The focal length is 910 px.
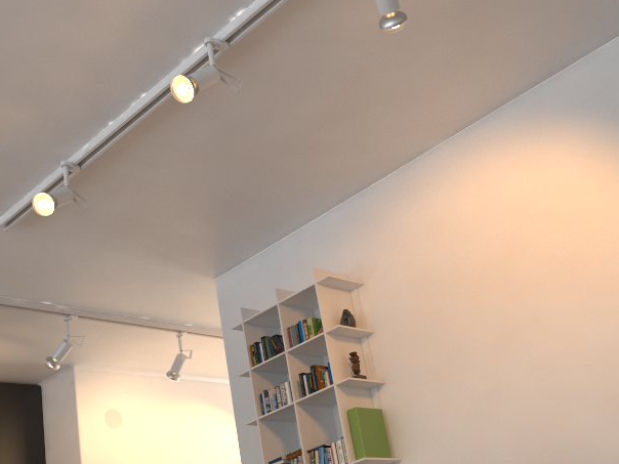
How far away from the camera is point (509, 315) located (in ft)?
11.2

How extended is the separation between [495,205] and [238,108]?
1.08 meters

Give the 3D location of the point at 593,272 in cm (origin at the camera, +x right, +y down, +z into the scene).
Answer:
(102, 15, 320)

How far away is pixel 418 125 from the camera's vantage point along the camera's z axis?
3656 millimetres

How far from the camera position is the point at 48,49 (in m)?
2.87

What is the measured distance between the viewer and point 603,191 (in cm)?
324

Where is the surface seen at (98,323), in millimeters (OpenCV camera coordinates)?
(-1147, 499, 4966)

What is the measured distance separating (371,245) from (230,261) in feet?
2.86

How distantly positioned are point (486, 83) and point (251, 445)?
79.1 inches

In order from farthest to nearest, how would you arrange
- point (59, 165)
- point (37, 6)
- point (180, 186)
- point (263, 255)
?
point (263, 255) > point (180, 186) > point (59, 165) > point (37, 6)

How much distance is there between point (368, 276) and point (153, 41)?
1511mm

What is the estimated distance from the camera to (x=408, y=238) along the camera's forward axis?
384cm

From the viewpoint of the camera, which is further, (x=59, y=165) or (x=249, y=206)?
(x=249, y=206)

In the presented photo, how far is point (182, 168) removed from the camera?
12.0 ft

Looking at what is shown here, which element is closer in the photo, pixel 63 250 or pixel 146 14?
pixel 146 14

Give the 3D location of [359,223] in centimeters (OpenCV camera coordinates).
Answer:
(22, -4, 406)

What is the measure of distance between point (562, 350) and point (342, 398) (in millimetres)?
924

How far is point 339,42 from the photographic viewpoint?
10.1 feet

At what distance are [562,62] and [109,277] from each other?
235cm

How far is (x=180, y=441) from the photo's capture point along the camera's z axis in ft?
19.1

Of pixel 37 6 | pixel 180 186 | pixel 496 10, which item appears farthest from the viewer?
pixel 180 186

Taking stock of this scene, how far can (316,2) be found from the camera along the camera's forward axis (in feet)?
9.45

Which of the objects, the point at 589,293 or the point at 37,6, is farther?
the point at 589,293
